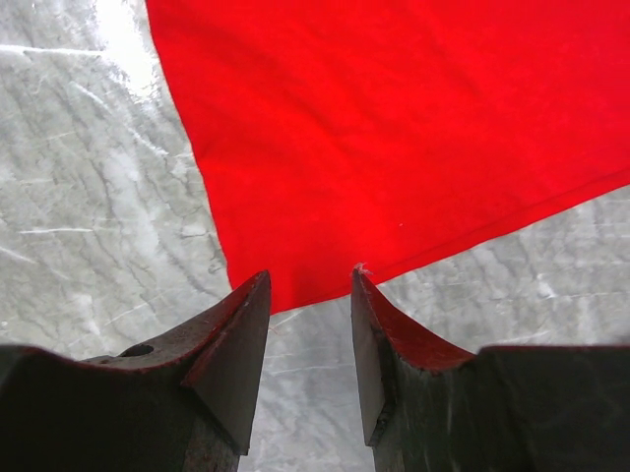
(1) what's the side-to-side gap from the fingers to the red t-shirt at (394, 129)
Use centimeters. Use a full sentence.
Solution: The left/right gap between the gripper fingers and the red t-shirt at (394, 129) measures 3.7cm to the right.
(2) How far is the red t-shirt at (394, 129) in front of your fingers, counting only the gripper's forward direction (centimeters)? Use a full sentence.
Solution: The forward distance from the fingertips along the approach axis to the red t-shirt at (394, 129) is 6.9cm.
